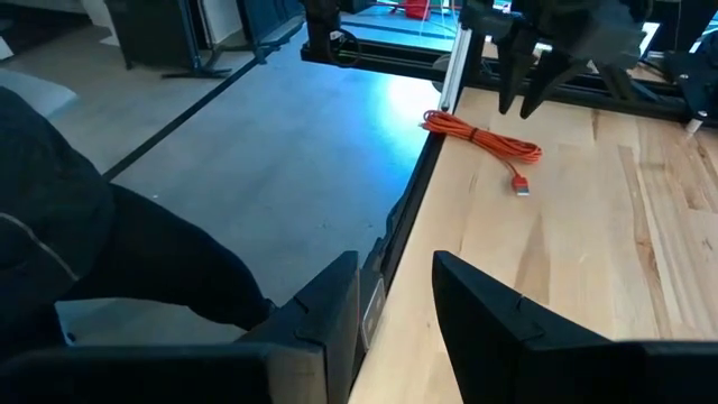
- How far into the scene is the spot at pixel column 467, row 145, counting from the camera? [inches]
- 18.3 inches
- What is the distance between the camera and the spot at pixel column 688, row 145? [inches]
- 18.1 inches
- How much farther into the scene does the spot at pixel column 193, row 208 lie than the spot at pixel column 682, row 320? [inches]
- 49.0 inches
